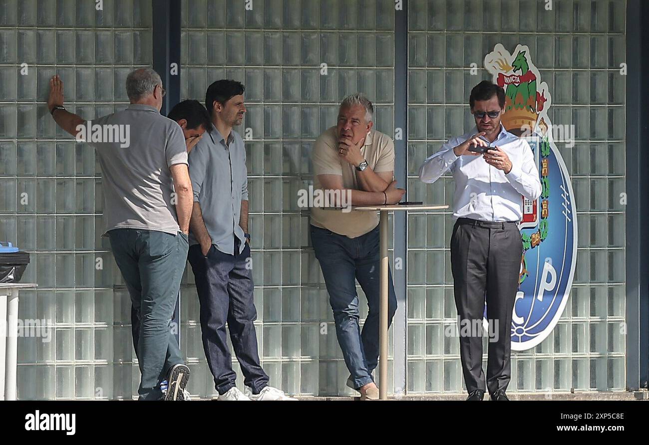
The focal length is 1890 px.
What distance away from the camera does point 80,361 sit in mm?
12258

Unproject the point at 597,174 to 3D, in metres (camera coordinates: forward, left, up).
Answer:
(12.77, -1.84, 0.33)

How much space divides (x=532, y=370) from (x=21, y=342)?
135 inches

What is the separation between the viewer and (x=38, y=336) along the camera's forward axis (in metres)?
12.2

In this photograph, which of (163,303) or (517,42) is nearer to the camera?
(163,303)

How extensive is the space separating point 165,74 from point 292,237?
138cm

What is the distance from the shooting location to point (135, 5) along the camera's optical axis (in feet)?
39.9

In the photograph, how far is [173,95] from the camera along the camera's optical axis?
12.1m

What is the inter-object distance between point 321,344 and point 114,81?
2.21 metres

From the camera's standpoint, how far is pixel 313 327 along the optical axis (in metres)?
12.5

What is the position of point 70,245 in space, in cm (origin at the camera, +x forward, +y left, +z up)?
(1216, 163, -15)

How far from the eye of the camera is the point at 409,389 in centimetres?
1270

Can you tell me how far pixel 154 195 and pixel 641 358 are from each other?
154 inches

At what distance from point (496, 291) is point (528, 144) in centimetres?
164

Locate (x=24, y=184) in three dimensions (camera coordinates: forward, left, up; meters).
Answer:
(12.07, 1.91, 0.24)

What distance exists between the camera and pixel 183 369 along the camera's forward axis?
36.9 feet

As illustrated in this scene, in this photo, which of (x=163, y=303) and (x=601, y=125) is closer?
(x=163, y=303)

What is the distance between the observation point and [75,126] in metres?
11.8

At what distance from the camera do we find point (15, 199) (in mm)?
12062

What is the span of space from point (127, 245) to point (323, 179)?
157cm
